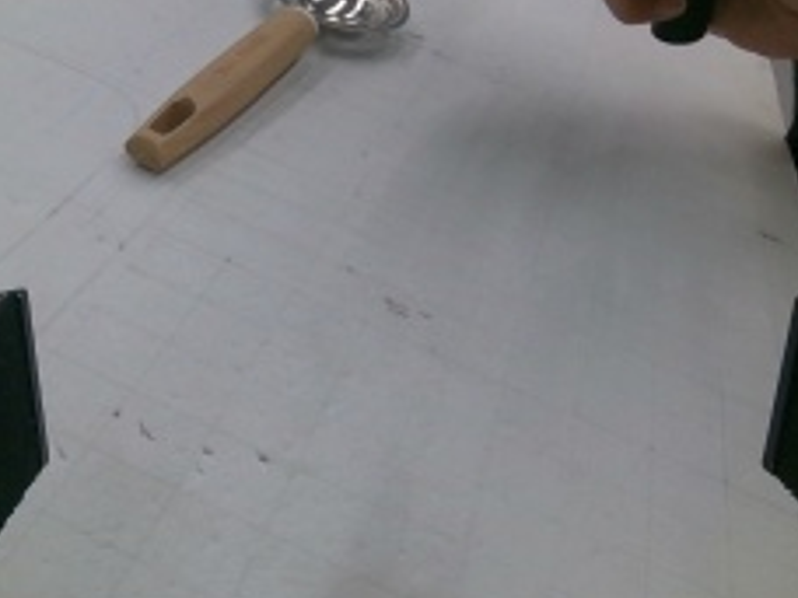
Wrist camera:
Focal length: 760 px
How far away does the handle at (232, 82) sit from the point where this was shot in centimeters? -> Approximately 29.3 cm
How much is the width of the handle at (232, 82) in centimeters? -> Approximately 2.1 cm
